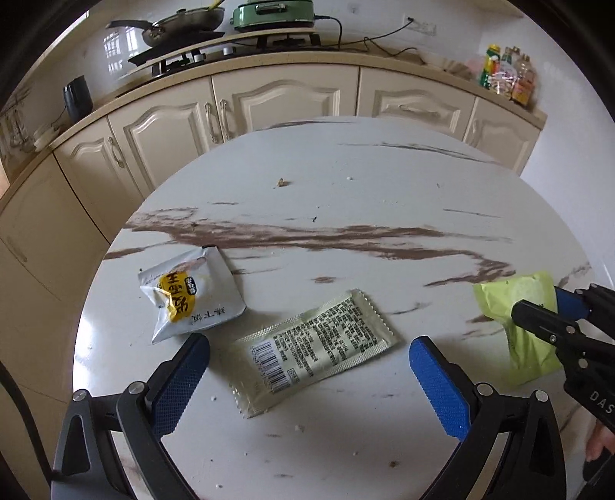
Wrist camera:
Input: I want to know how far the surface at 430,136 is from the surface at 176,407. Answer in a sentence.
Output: A straight line from the surface at 430,136 to the surface at 176,407 would be 38.1 centimetres long.
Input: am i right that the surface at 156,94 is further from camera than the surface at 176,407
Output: Yes
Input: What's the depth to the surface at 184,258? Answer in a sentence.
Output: The z-distance from the camera to the surface at 184,258 is 14.0 centimetres.
